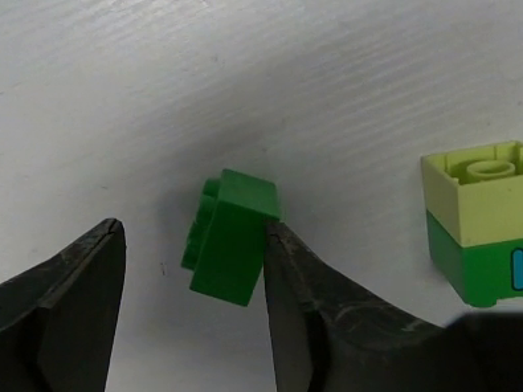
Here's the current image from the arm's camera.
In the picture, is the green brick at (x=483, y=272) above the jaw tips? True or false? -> False.
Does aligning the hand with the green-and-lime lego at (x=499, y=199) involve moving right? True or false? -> True.
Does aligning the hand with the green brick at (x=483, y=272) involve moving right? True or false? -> True.
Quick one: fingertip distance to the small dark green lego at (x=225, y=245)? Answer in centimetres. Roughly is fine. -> The fingertips are 1 cm from the small dark green lego at (x=225, y=245).
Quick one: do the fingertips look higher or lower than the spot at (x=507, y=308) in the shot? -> The fingertips are higher in the shot.
